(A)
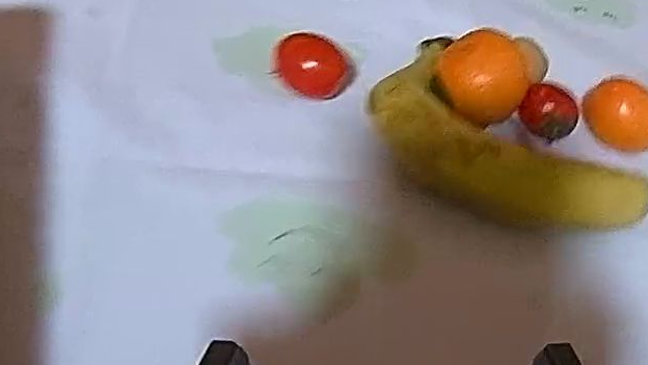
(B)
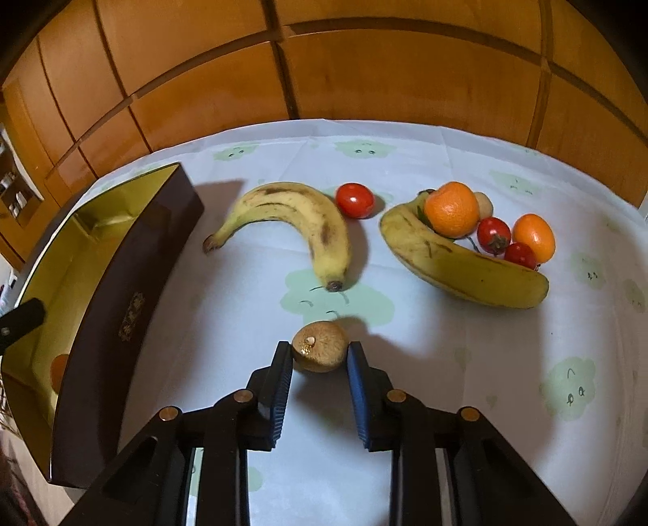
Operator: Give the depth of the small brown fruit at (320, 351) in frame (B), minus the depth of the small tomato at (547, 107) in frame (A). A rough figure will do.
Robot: -16 centimetres.
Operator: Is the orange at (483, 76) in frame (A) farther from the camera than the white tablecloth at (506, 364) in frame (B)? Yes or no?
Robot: Yes.
